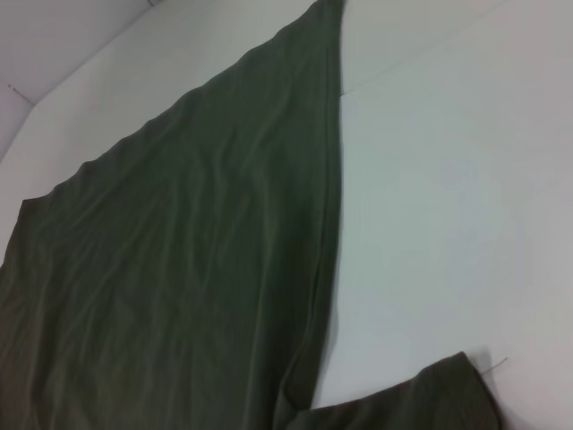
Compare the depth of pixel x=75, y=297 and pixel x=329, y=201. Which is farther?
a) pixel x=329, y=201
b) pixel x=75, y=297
b
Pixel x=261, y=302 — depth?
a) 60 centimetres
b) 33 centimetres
b
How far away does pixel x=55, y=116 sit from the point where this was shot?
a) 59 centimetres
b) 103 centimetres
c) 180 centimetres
b
